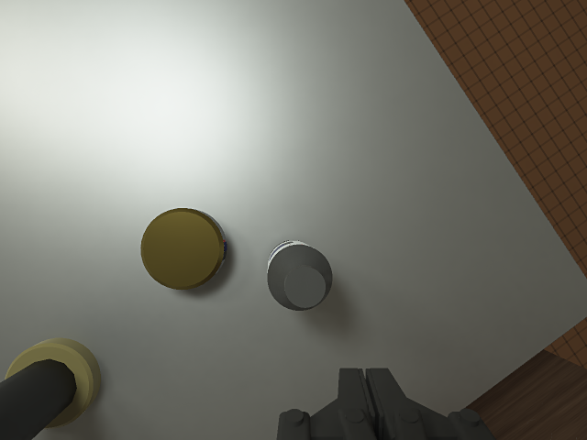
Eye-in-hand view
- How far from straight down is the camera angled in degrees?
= 4
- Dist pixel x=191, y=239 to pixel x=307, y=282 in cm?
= 16.0
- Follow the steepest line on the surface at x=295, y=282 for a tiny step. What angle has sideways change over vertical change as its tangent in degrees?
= 90
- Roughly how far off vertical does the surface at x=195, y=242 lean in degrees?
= 90
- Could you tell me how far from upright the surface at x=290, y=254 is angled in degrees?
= 27
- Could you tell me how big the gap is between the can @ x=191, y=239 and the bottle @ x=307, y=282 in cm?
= 4.7
